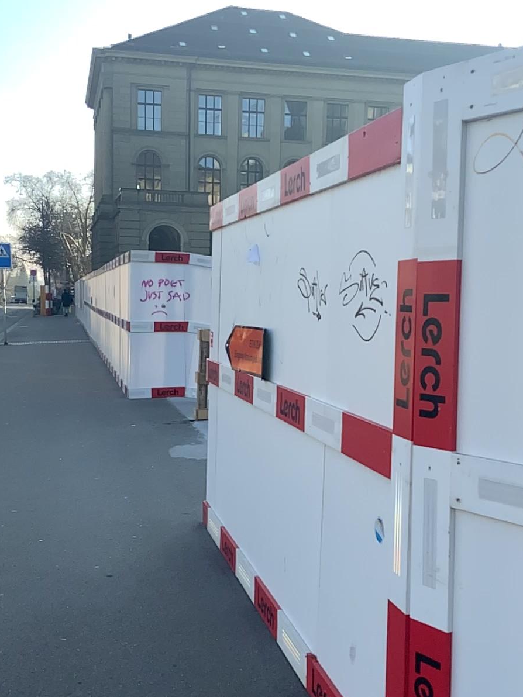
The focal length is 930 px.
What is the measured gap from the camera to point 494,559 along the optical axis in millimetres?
2344

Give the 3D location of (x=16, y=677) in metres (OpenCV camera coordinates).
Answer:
(-0.97, 1.30, 3.62)

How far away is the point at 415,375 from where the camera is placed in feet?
8.43

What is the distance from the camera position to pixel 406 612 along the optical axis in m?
2.58

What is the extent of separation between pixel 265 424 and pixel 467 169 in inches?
86.7

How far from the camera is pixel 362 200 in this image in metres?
3.13

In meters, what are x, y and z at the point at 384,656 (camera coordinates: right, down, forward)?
(0.36, 0.89, 2.65)

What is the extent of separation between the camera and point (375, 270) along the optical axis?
301cm

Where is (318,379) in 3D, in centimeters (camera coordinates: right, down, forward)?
(22, 12, 355)

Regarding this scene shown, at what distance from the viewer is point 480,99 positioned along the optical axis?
7.59ft

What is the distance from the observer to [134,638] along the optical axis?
4.08 m

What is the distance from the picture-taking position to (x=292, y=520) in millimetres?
3902

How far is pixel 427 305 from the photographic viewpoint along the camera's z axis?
2.52 m
